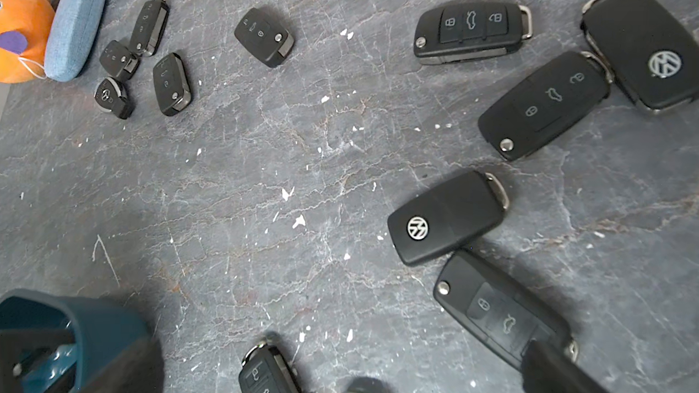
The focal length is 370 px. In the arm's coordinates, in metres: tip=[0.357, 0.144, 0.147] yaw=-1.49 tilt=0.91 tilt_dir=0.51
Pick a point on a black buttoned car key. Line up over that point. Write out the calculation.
Black buttoned car key: pixel (475, 29)
Going straight down, the gripper lands at: (455, 320)
Offset right in the image: about 0.027 m
Offset up in the image: about 0.152 m
Image right, in the arm's axes = (cos(yaw), sin(yaw)) = (cos(-1.49), sin(-1.49)) = (0.081, -0.997)
Image up, in the arm's axes = (-sin(yaw), cos(yaw)) = (0.997, 0.081)
Move = offset right * image right + offset up * image up = 0.027 * (0.081, -0.997) + 0.152 * (0.997, 0.081) = (0.154, -0.015) m
Goal = tip + move = (0.357, 0.144) + (0.154, -0.015) = (0.511, 0.129) m
Length of the move = sqrt(0.154^2 + (-0.015)^2) = 0.155 m
Lined up before moving (within 0.02 m)? 0.155 >= 0.02, so no
